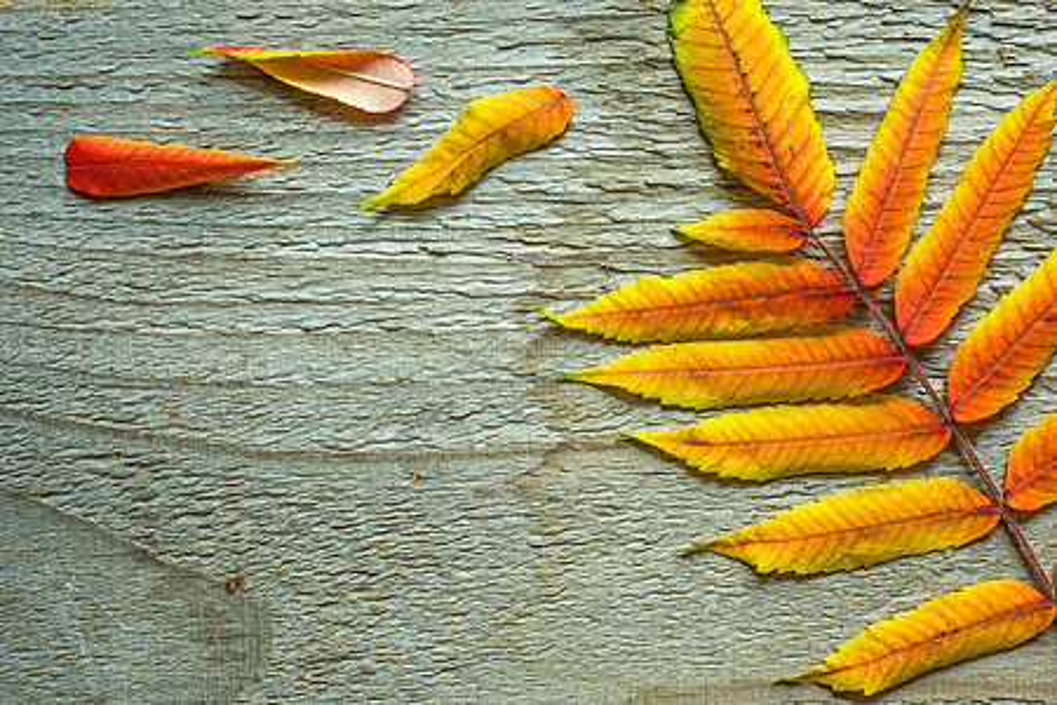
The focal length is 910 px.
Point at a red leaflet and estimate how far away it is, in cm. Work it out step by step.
Location: (149, 165)
Edge pixels: (66, 165), (294, 163)
Size in pixels = √((294 − 66)² + (165 − 163)²) = 228 px
Real size ≈ 5.8 cm
Depth = focal length × real size / size in pixels = 910 × 5.8 / 228 = 23.1 cm
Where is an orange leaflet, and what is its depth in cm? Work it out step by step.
Location: (755, 370)
Edge pixels: (564, 377), (905, 363)
Size in pixels = √((905 − 564)² + (377 − 363)²) = 341 px
Real size ≈ 8.3 cm
Depth = focal length × real size / size in pixels = 910 × 8.3 / 341 = 22.1 cm
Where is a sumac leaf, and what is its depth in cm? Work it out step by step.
Location: (717, 304)
Edge pixels: (555, 320), (853, 290)
Size in pixels = √((853 − 555)² + (320 − 290)²) = 300 px
Real size ≈ 7.3 cm
Depth = focal length × real size / size in pixels = 910 × 7.3 / 300 = 22.1 cm
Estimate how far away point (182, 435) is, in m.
0.233
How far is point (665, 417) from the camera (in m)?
0.231
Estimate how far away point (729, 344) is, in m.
0.222
